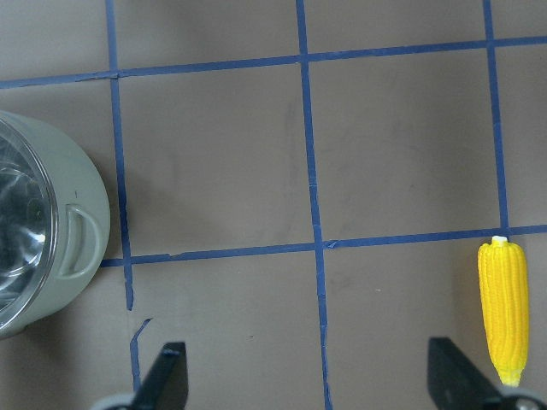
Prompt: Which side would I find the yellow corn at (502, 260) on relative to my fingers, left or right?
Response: Right.

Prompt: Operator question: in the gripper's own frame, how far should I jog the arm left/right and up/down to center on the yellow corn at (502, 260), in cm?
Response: Right by 24.9cm, down by 3.6cm.

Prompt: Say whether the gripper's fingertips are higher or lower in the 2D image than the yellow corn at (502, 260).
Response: Lower.

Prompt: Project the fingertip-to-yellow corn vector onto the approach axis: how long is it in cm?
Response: 30.1cm.

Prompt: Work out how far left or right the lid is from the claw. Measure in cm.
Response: Left by 29.3cm.

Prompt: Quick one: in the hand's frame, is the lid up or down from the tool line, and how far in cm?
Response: Up by 3.5cm.

